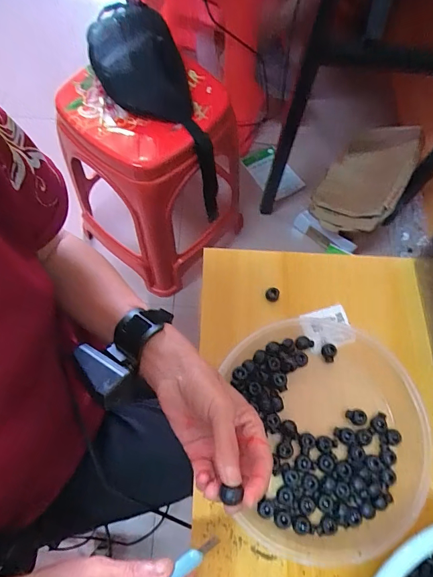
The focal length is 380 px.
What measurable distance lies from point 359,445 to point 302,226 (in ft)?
2.285

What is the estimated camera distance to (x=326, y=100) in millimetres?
1106

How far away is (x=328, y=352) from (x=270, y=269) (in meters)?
0.119

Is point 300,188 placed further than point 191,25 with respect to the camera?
Yes

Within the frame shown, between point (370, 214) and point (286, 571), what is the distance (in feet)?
2.449

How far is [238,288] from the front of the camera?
46.7 centimetres

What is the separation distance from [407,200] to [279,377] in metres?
0.879

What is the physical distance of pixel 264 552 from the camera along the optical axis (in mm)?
375

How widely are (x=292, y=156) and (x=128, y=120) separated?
707mm

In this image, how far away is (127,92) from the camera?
0.613 meters

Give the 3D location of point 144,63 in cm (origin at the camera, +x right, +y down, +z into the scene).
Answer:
(-11.3, -35.3, 59.7)

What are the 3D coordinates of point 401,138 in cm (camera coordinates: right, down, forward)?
(47.3, -38.4, 97.1)

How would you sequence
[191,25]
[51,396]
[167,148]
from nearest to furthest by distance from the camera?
[51,396] → [167,148] → [191,25]

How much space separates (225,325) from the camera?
0.465 metres

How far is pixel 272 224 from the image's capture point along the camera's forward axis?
3.531 ft

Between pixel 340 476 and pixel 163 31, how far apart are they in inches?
26.48

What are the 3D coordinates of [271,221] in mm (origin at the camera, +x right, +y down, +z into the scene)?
(155, -191, 1079)

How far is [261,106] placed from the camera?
3.307ft

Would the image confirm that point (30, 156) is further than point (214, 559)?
No

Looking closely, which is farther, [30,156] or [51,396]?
[51,396]

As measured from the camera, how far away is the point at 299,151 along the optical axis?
1.180 metres

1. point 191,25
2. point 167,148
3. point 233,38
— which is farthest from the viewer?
point 191,25
